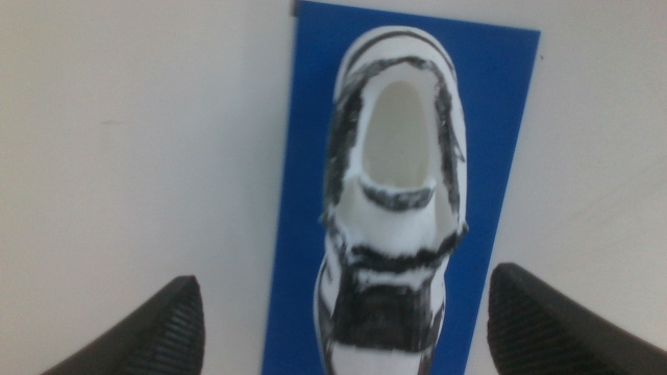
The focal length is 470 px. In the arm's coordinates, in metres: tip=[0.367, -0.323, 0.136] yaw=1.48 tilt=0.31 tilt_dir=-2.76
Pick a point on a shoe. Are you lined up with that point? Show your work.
Shoe: pixel (391, 188)
Going straight down, the gripper lands at: (364, 268)
Offset right in the image ≈ 0.010 m
Offset up in the image ≈ 0.025 m
Image right, in the arm's axes = (cos(yaw), sin(yaw)) = (cos(1.48), sin(1.48)) = (0.091, 0.996)
Image up, in the arm's axes = (-sin(yaw), cos(yaw)) = (-0.996, 0.091)
Move = offset right × image right + offset up × image up = 0.010 × (0.091, 0.996) + 0.025 × (-0.996, 0.091) = (-0.024, 0.012) m
Target = tip + move = (0.367, -0.323) + (-0.024, 0.012) = (0.343, -0.311) m
Length of the move = √((-0.024)² + 0.012²) = 0.027 m
Lined up (within 0.02 m)? 0.027 ≥ 0.02, so no
